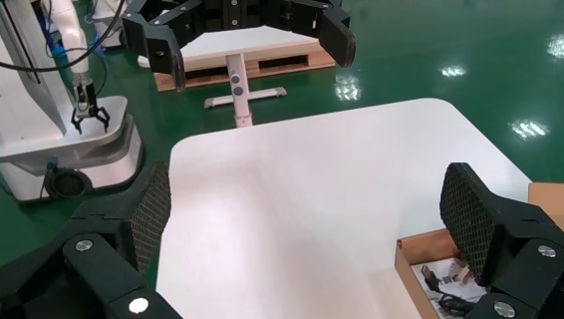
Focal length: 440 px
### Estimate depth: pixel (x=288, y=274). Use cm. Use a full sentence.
From the lens, pixel (x=288, y=274) is about 58.7 cm away.

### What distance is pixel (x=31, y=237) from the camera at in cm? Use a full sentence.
The camera sees pixel (x=31, y=237) at a depth of 178.4 cm.

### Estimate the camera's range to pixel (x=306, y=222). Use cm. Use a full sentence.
Seen from the camera, pixel (x=306, y=222) lies at a depth of 66.8 cm.

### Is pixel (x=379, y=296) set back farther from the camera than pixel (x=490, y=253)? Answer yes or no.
Yes

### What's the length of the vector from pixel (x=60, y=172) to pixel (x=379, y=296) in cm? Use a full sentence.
The estimated distance from pixel (x=379, y=296) to pixel (x=60, y=172) is 167.1 cm.

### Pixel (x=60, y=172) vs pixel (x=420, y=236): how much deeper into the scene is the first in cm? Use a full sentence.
How much farther pixel (x=60, y=172) is than pixel (x=420, y=236) from the camera: 128.3 cm.

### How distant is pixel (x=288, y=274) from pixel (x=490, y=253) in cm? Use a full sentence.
As the crow flies, pixel (x=490, y=253) to pixel (x=288, y=274) is 48.6 cm.

